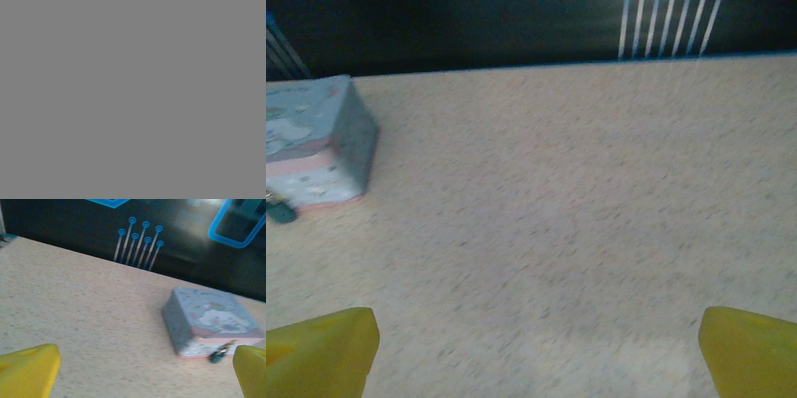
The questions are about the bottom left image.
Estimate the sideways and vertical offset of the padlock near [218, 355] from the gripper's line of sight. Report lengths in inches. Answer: Aligning the claw with the padlock near [218, 355] in the gripper frame takes 5.6 inches to the right and 7.8 inches down.
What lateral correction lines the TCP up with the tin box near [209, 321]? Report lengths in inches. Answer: In the left-right direction, the tin box near [209, 321] is displaced from the claw by 4.6 inches to the right.
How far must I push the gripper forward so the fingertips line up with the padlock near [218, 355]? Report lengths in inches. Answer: Looking down the gripper's axis, the fingertips are behind the padlock near [218, 355] by 7.1 inches.
